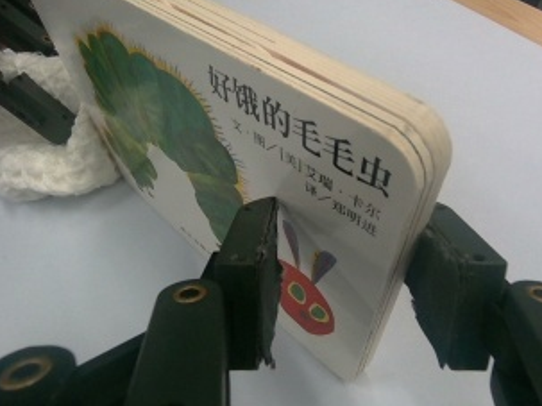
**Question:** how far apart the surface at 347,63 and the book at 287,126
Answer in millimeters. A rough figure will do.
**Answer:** About 253 mm.

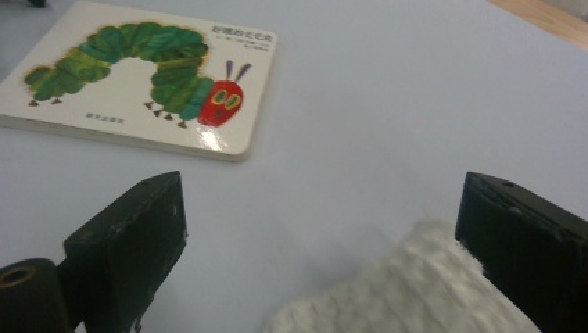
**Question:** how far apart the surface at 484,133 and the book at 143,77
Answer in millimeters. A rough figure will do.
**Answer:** About 258 mm.

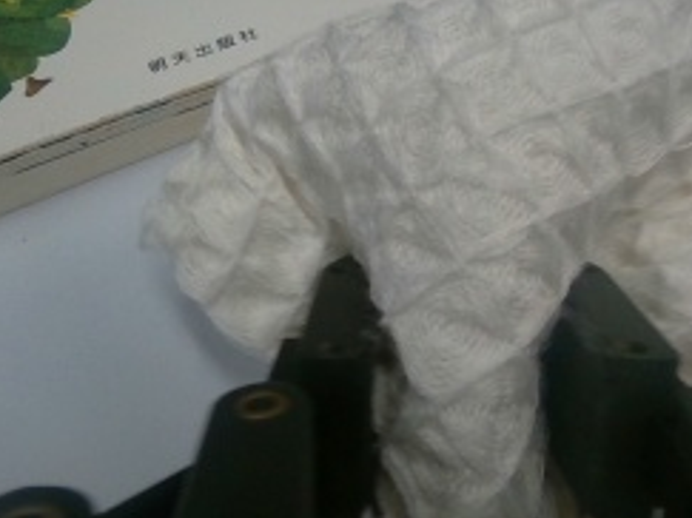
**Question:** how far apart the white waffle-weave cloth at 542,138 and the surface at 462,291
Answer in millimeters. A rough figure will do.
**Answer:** About 24 mm.

